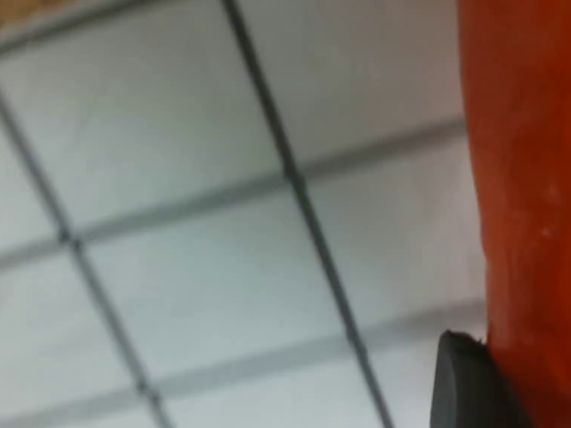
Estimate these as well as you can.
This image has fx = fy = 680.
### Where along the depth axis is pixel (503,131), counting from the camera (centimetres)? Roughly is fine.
8 cm.

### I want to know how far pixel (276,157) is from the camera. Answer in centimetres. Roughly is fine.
12 cm.

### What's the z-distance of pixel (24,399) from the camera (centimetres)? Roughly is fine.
15 cm.

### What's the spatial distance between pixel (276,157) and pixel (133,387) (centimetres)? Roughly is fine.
6 cm.

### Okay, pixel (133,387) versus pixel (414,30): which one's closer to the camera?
Pixel (414,30).

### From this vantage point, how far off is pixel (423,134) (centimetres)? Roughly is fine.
12 cm.

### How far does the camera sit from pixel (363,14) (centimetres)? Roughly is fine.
11 cm.

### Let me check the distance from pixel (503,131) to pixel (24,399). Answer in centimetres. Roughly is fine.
12 cm.

